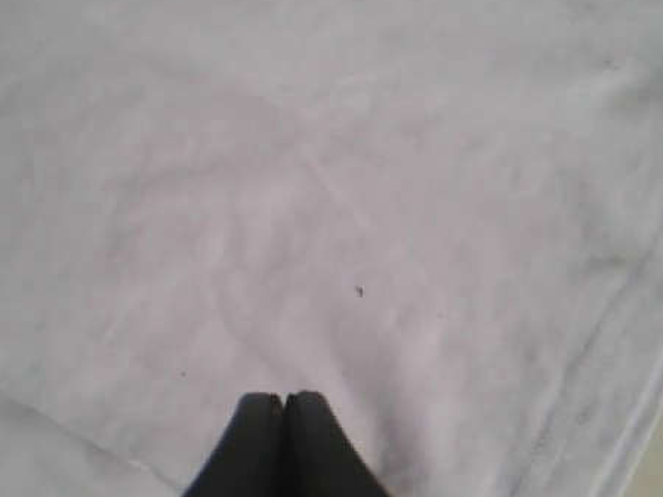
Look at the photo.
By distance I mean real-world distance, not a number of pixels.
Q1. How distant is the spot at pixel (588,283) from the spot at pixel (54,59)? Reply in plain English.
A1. The direct distance between the spot at pixel (54,59) and the spot at pixel (588,283) works out to 18.6 centimeters.

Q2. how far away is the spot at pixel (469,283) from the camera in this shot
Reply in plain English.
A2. In this image, the depth of the spot at pixel (469,283) is roughly 23.5 centimeters.

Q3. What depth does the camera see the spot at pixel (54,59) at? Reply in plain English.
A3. Looking through the camera, the spot at pixel (54,59) is about 23.6 centimeters away.

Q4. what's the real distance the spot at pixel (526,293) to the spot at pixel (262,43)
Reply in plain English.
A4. The straight-line distance between the spot at pixel (526,293) and the spot at pixel (262,43) is 11.7 centimeters.

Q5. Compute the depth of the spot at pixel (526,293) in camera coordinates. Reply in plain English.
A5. The spot at pixel (526,293) lies at roughly 23.5 centimeters from the camera.

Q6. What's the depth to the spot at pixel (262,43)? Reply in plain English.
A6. From the lens, the spot at pixel (262,43) is about 23.8 centimeters away.

